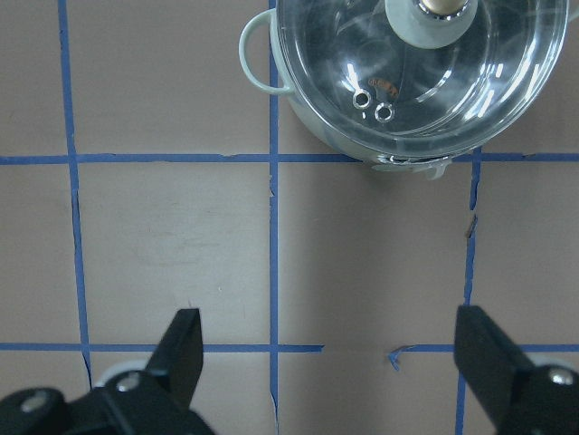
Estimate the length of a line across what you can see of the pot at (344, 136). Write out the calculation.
True size ≈ 23.7 cm
Opposite edges: (259, 88), (541, 88)
Size in the image = 541 - 259 = 282 px
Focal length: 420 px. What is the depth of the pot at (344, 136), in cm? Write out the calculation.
Distance = focal length · true size / size in the image = 420 · 23.7 / 282 = 35.3 cm
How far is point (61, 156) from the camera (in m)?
0.499
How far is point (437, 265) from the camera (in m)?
0.514
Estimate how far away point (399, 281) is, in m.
0.517
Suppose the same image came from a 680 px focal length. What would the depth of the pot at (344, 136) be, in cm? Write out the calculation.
Distance = focal length · true size / size in the image = 680 · 23.7 / 282 = 57.1 cm
